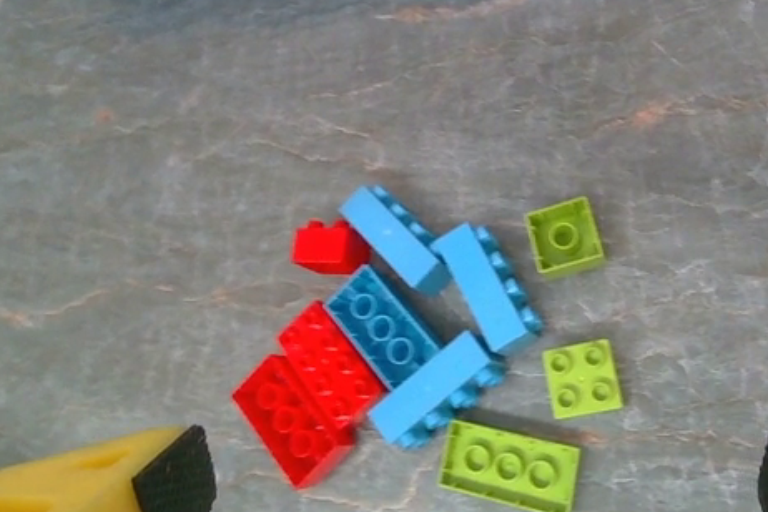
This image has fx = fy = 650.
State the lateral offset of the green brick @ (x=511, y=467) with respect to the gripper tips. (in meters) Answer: 0.013 meters to the right.
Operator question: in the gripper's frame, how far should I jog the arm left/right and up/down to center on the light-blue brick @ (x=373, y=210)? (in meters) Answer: 0.058 meters to the left and 0.076 meters down.
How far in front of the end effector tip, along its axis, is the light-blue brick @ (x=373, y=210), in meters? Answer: 0.240 meters.
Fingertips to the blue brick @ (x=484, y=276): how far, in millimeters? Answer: 221 millimeters.
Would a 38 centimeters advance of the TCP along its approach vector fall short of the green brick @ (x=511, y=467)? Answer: No.
